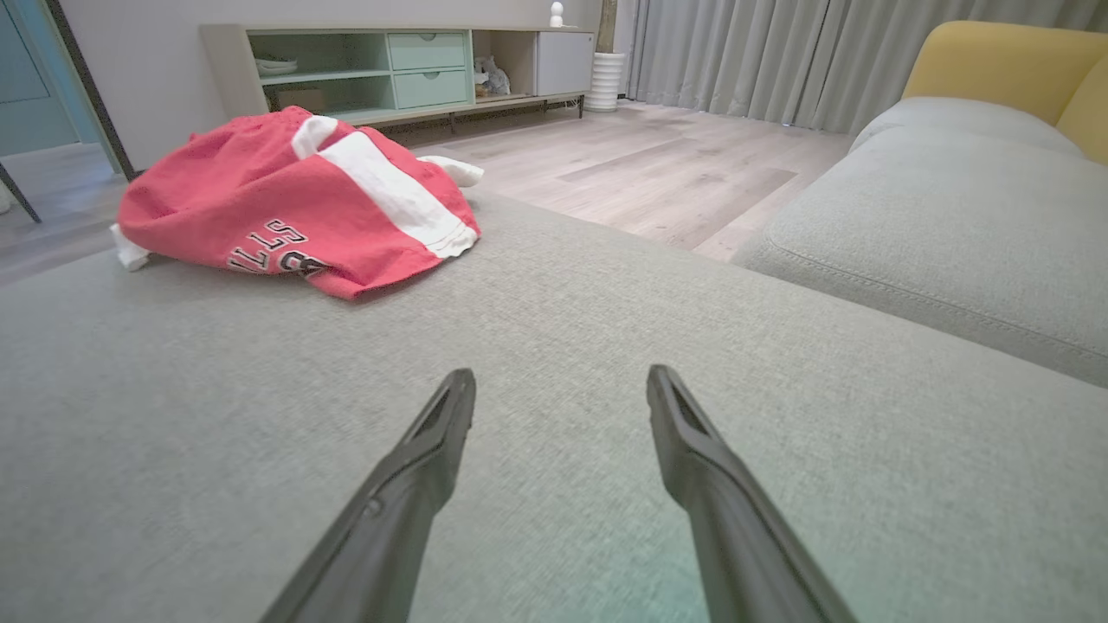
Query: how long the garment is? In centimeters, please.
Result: 21.8 centimeters.
